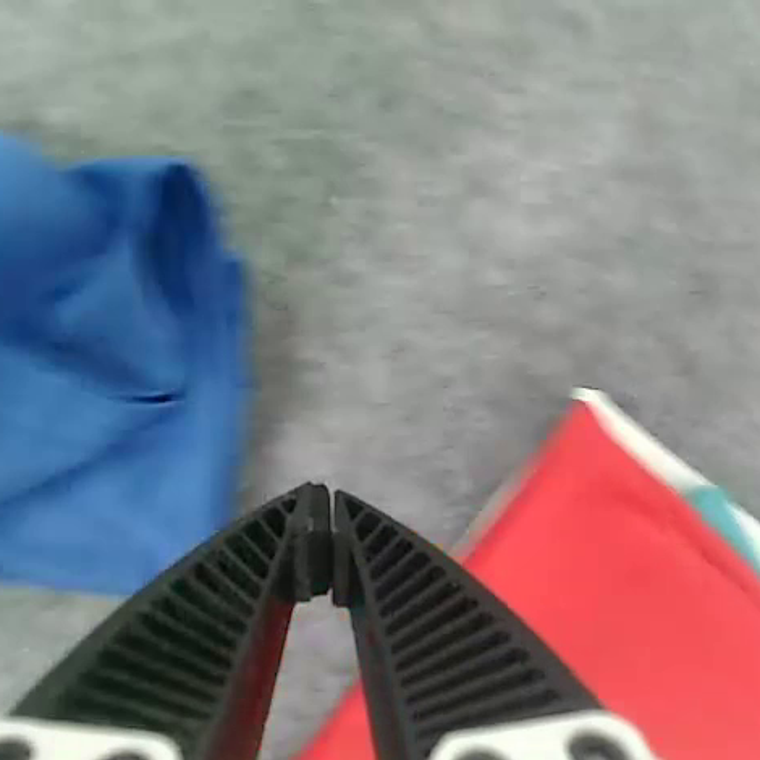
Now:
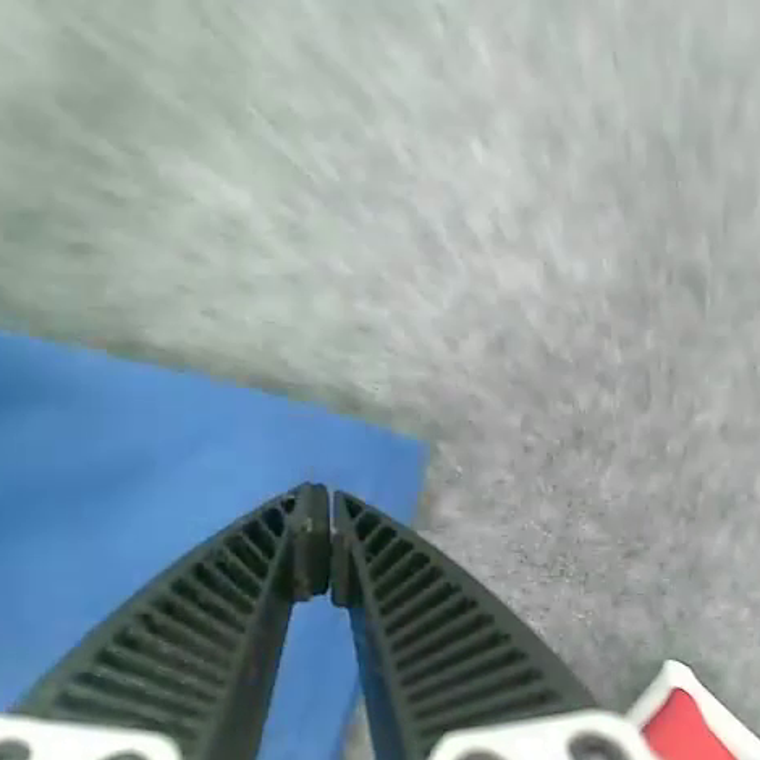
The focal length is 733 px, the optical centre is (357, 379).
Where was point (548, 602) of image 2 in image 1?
[456, 352]
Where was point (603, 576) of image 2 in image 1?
[507, 325]
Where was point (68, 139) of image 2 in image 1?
out of view
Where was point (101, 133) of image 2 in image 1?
out of view
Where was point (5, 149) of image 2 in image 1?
out of view
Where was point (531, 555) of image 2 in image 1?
[436, 310]
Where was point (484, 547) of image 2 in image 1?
[391, 304]
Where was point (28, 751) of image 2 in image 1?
on the gripper
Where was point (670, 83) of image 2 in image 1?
out of view
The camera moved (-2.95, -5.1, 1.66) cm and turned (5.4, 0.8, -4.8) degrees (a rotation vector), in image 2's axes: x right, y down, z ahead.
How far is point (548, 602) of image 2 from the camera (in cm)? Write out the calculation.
Same point in image 1: (456, 352)
Lens distortion: small
Corrected for the turn = (456, 352) rotated by (-5.4, -0.8, 4.8) degrees = (445, 429)
Parallax in y = 429 - 602 = -173 px
Pixels from centre = 429 - 379 = 50 px
Depth = (focal length * move down - pixels from centre * move ahead) / parallax = (733 * (-5.1) - 50 * 1.66) / (-173) = (-3738.3 - 83) / (-173) = -3821.3 / (-173) = 22.1 cm
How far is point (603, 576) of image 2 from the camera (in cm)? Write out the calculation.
Same point in image 1: (507, 325)
Lens distortion: small
Corrected for the turn = (507, 325) rotated by (-5.4, -0.8, 4.8) degrees = (497, 406)
Parallax in y = 406 - 576 = -170 px
Pixels from centre = 406 - 379 = 27 px
Depth = (focal length * move down - pixels from centre * move ahead) / parallax = (733 * (-5.1) - 27 * 1.66) / (-170) = (-3738.3 - 44.82) / (-170) = -3783.12 / (-170) = 22.3 cm
